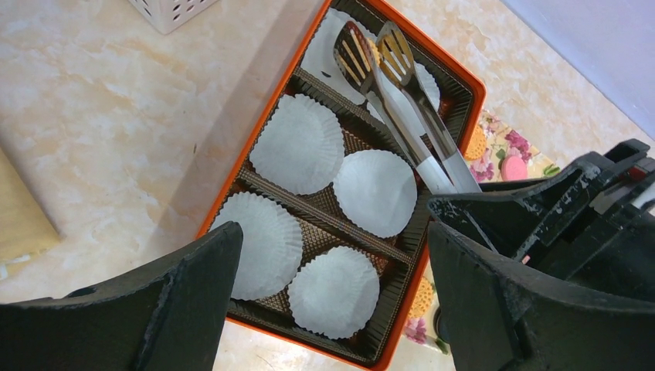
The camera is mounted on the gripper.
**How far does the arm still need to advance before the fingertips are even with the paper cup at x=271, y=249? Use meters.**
0.073 m

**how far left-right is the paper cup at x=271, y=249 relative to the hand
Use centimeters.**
left: 5.7 cm

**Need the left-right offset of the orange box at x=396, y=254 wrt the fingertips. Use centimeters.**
right: 6.2 cm

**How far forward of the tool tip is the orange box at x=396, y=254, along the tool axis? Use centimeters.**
7.8 cm

